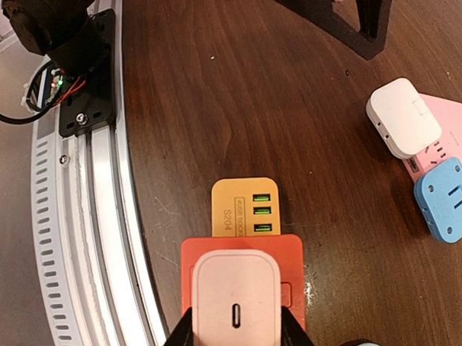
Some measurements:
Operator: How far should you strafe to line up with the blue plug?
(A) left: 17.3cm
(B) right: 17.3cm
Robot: B
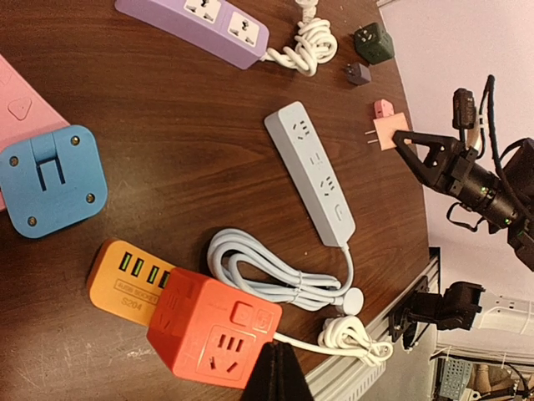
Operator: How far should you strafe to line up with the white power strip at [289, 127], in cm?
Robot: Right: 1.3cm
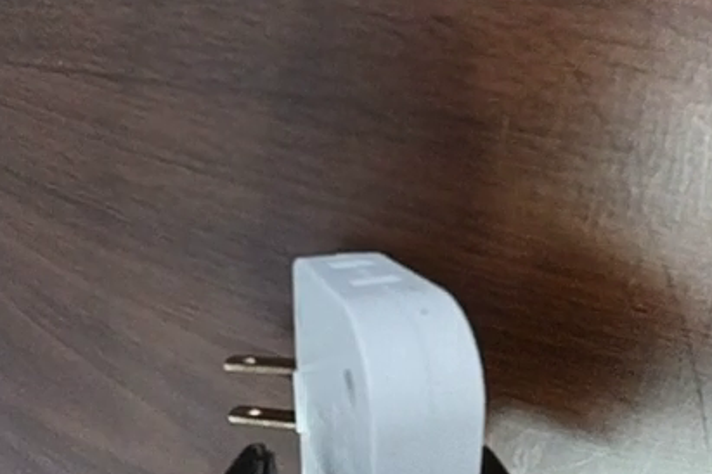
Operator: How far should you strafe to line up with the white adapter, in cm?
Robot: Right: 0.2cm
